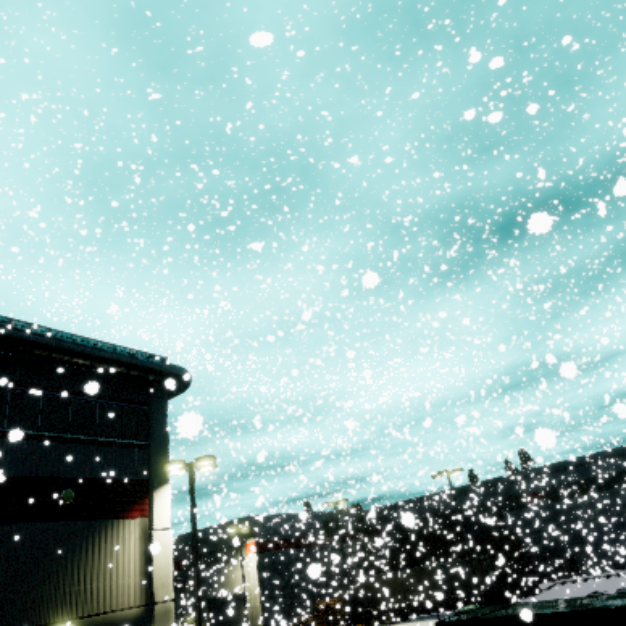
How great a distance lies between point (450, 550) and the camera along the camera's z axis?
47.5 metres

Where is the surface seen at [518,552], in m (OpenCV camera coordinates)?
(18.73, 21.69, 47.66)

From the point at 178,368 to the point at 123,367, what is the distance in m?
2.84

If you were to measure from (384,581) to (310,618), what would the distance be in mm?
8283

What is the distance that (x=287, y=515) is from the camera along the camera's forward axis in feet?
185

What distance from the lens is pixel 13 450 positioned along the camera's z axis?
1797 cm

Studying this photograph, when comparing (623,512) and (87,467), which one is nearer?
(87,467)

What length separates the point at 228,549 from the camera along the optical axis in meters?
53.1

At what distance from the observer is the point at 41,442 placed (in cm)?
1882

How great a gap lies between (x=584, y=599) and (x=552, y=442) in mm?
10825

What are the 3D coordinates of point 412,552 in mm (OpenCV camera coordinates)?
(10052, 24110, 53195)

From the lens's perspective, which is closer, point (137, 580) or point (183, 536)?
point (137, 580)

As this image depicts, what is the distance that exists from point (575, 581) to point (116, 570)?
4883 cm

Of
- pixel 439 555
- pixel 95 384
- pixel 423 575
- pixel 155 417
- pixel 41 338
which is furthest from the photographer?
pixel 439 555

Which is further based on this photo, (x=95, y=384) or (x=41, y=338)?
(x=41, y=338)

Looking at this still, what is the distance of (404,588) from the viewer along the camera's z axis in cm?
4810

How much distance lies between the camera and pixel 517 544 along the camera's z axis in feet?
157

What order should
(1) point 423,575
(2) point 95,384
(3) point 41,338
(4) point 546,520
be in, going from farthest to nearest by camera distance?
(4) point 546,520 > (1) point 423,575 > (3) point 41,338 > (2) point 95,384

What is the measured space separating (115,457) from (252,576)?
34.9 m

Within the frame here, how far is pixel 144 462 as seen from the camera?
21972 mm

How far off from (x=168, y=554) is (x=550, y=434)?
69.1 ft

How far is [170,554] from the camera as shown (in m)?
21.1

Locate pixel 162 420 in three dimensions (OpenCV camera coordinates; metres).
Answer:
(-6.68, 4.70, 23.24)
